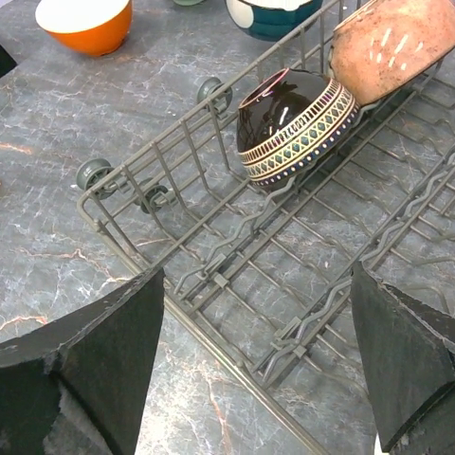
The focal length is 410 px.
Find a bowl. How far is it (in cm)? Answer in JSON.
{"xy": [86, 24], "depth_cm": 47.1}
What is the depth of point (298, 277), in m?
0.342
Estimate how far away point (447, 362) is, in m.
0.072
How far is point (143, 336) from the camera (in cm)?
12.0
